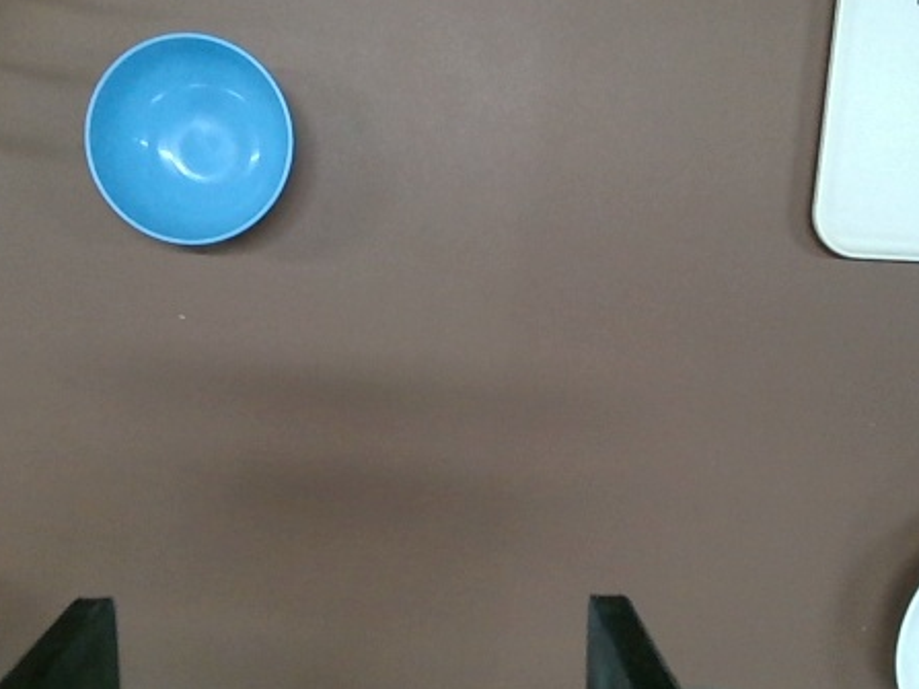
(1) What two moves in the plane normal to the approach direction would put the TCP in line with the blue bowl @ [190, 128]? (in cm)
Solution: 13.9 cm left, 15.4 cm up
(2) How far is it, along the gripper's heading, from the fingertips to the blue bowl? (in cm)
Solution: ~39.9 cm
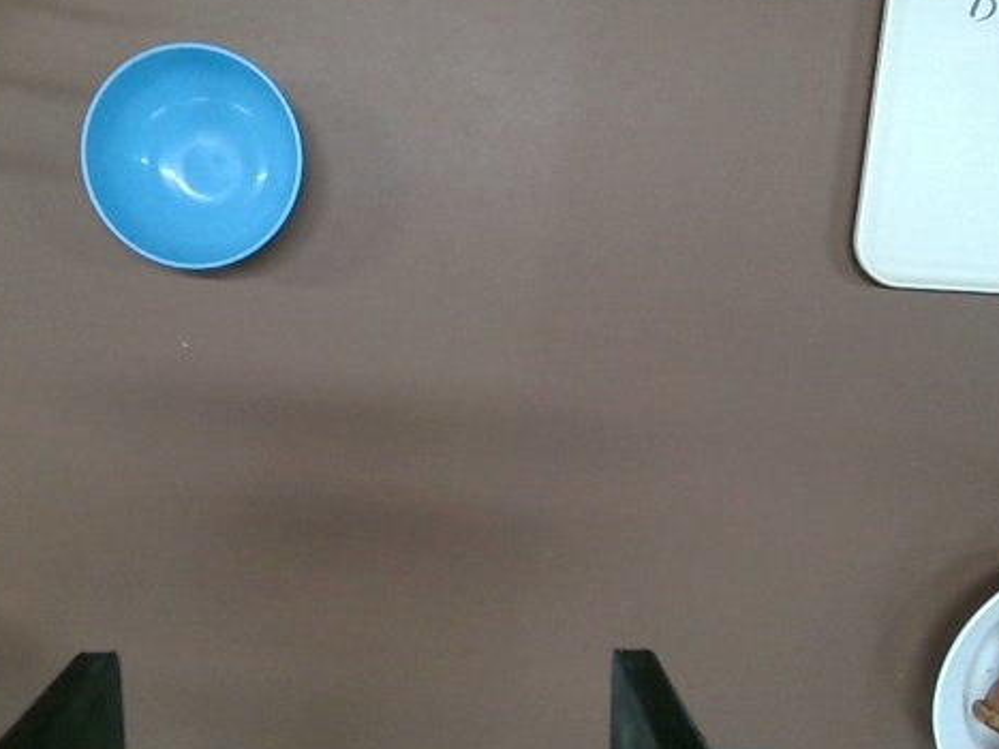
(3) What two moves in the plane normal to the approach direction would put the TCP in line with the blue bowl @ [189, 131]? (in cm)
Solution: 14.0 cm left, 17.3 cm up
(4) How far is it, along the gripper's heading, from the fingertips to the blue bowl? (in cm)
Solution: ~38.6 cm
